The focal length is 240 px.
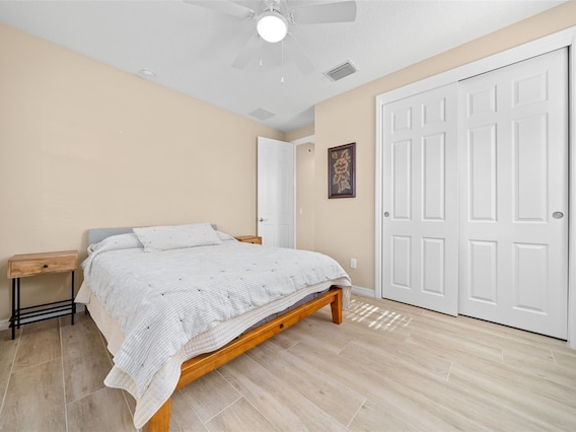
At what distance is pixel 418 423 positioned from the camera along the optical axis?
1169mm

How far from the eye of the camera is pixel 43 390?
4.76ft

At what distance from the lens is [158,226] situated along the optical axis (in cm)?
302

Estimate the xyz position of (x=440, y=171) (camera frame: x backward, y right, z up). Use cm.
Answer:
(-246, 159, 46)

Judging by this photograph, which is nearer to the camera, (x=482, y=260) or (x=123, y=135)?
(x=482, y=260)

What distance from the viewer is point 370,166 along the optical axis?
3007 mm

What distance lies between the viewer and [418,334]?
2.04 meters

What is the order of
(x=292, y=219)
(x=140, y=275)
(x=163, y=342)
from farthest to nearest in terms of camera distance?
(x=292, y=219) → (x=140, y=275) → (x=163, y=342)

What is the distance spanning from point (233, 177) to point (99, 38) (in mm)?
2117

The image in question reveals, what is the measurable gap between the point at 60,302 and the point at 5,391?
4.03 ft

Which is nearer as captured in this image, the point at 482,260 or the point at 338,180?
the point at 482,260

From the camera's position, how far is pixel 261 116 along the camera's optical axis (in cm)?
402

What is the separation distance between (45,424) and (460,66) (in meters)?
3.92

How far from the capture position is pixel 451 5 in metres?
1.86

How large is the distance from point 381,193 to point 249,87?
7.01 feet

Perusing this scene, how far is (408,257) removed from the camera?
2.70 meters

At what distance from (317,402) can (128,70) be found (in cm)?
369

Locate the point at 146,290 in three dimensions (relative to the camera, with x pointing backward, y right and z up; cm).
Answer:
(-133, -75, -40)

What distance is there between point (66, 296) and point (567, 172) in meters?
4.64

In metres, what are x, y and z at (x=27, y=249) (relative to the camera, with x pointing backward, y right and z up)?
(-2.36, -2.41, -0.31)

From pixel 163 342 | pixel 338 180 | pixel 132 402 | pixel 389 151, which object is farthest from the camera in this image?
pixel 338 180

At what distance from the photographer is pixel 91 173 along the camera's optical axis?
2.71 m
